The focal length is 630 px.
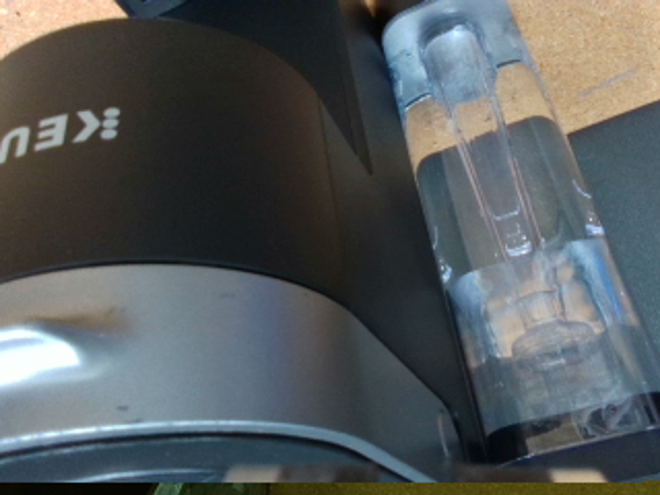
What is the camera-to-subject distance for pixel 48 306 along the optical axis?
0.120 m

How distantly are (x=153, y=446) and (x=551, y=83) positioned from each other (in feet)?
1.462

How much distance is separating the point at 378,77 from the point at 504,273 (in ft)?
0.413

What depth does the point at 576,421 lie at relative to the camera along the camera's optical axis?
23.8 centimetres

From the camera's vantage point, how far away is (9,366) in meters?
0.111

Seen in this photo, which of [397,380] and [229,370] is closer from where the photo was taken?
[229,370]

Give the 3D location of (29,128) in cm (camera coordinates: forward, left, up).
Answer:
(14.9, 7.3, 2.8)

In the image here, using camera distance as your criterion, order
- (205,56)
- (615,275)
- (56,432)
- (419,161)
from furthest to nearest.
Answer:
(419,161) → (615,275) → (205,56) → (56,432)

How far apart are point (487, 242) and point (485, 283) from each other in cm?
2.2

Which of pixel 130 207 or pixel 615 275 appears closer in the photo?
pixel 130 207

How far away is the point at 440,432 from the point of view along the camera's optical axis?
0.204 meters

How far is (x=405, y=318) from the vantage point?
0.687ft

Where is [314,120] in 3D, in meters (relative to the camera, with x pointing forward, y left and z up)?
(0.187, 0.008, 0.037)

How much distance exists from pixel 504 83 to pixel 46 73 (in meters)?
0.260

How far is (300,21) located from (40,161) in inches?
7.48

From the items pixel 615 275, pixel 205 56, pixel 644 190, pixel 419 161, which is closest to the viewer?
pixel 205 56

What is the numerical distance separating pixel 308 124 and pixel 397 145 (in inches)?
5.35

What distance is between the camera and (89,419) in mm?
110

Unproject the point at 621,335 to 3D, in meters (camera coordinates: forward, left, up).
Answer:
(0.252, -0.112, -0.035)

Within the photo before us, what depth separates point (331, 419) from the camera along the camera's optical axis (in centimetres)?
13.4

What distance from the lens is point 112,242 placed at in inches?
5.09

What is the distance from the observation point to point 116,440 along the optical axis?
0.374 feet

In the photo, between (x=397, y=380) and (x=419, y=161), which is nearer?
(x=397, y=380)
